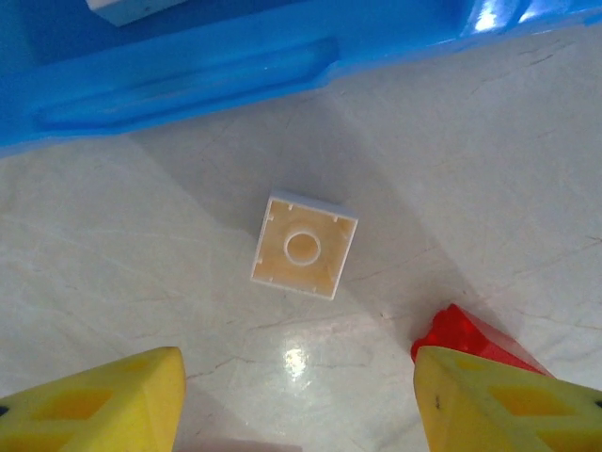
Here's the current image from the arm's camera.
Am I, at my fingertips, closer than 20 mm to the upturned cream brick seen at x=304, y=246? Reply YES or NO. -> NO
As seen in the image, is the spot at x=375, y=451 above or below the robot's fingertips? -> below
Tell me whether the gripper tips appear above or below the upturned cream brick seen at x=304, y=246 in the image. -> below
